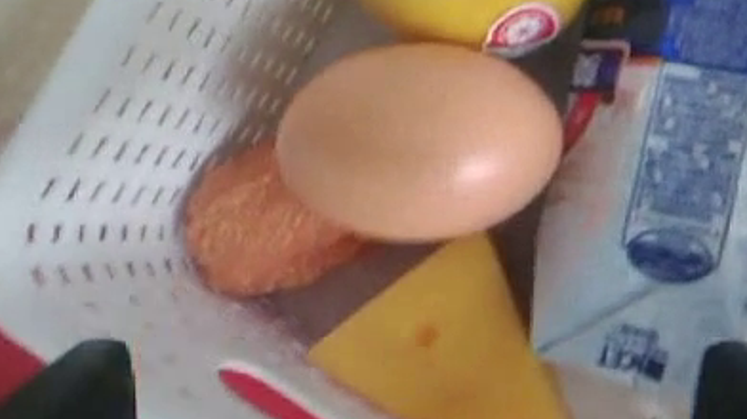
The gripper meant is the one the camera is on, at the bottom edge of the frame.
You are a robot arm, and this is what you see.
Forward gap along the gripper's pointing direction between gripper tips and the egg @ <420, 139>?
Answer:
2.7 inches
